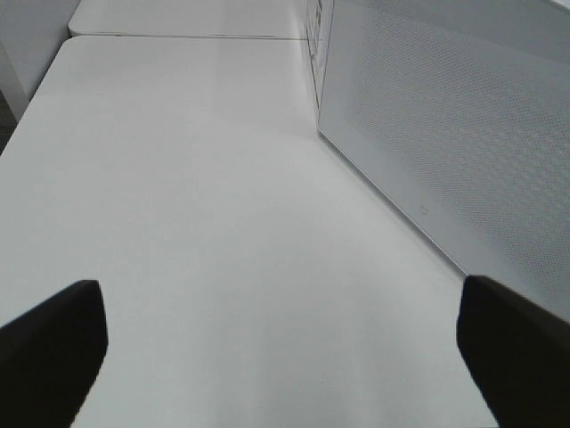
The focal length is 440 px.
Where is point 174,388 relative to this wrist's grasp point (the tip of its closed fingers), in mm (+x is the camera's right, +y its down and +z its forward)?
(-80, 110, 204)

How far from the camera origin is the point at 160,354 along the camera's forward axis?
34.2 centimetres

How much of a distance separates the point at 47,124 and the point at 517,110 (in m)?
0.497

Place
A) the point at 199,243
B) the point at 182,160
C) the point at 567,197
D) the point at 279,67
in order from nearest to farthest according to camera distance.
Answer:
1. the point at 567,197
2. the point at 199,243
3. the point at 182,160
4. the point at 279,67

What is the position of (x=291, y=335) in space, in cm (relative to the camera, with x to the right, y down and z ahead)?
(0.7, 11.4, 35.7)

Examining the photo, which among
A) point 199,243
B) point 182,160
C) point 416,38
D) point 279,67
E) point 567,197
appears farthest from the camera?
point 279,67

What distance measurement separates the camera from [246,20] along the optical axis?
72.1 centimetres

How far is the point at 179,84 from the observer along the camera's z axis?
1.948ft

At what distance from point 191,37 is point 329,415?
56.0 centimetres

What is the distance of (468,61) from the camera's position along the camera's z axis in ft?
1.046

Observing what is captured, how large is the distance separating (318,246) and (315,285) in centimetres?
4.4

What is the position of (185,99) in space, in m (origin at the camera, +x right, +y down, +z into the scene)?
(-0.127, -0.123, 0.572)

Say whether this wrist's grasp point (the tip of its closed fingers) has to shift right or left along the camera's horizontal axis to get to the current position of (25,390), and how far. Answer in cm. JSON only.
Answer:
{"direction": "left", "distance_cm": 5.0}

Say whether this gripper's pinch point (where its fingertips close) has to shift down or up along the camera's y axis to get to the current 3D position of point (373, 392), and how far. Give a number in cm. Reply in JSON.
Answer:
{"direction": "down", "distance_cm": 11.5}

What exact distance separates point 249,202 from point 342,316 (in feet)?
0.501

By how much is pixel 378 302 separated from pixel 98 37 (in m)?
0.569

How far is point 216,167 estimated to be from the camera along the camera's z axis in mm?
491

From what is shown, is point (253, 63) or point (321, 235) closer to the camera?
point (321, 235)

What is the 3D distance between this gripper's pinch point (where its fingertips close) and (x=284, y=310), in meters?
0.260

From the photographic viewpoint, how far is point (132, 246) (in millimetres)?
412

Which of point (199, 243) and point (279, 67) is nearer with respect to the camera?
point (199, 243)

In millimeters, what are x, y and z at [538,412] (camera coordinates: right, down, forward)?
(51, 44, 89)

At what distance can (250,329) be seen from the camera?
1.179 ft

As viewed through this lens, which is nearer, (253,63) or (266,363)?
(266,363)

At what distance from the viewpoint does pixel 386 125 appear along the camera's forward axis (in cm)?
42.1

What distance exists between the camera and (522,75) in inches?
11.36

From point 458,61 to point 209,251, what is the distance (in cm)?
26.3
